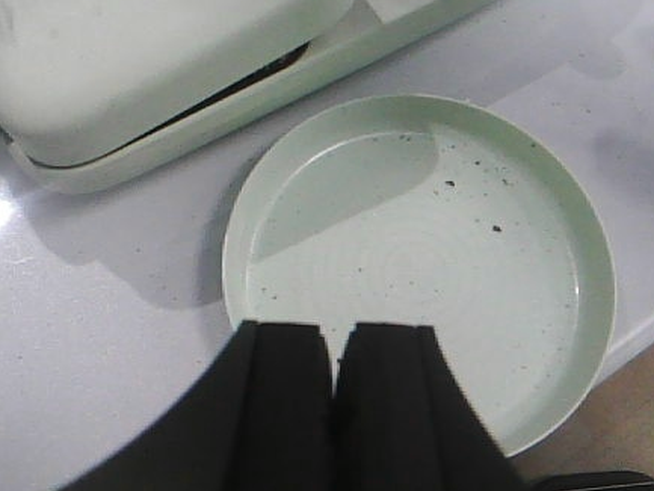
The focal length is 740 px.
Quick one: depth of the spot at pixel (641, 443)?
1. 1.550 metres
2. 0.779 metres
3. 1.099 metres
3

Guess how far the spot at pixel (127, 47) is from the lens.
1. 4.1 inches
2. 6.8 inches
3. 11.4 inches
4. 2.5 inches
3

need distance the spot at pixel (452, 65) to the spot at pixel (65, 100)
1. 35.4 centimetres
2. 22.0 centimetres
2

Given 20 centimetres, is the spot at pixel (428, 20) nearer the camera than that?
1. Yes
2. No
2

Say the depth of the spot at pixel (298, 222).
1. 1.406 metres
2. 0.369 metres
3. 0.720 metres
2

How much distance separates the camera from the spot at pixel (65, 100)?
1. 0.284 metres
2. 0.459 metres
1

